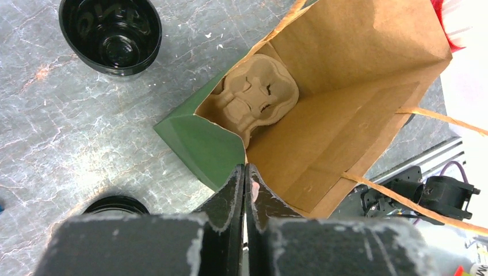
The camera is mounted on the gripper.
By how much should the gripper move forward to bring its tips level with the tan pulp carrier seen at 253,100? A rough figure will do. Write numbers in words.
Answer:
Twenty-one centimetres
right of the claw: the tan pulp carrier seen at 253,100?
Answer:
Yes
